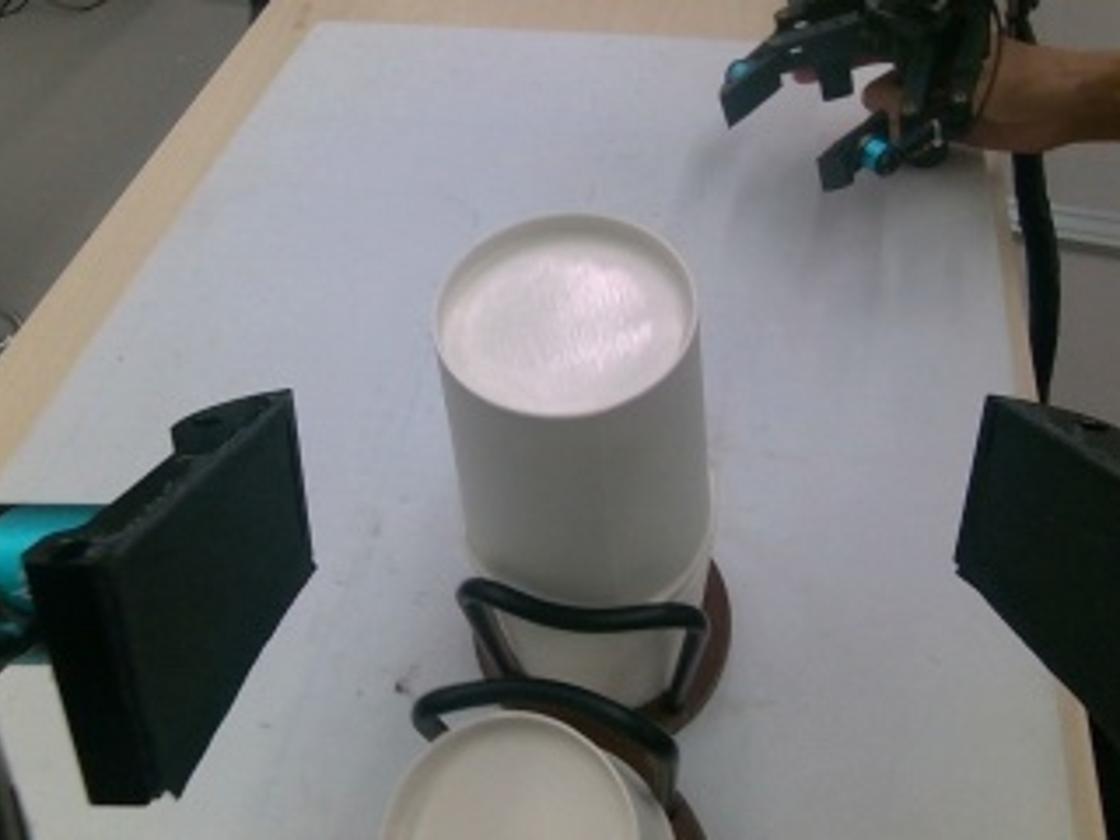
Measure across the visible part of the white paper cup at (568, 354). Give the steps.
Physical size: about 9.6 cm
Edges: (556, 217), (591, 604)
Apparent size = sqrt((591 - 556)^2 + (604 - 217)^2) = 389 px
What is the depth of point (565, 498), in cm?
16.6
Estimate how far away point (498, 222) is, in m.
0.466
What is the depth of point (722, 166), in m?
0.480
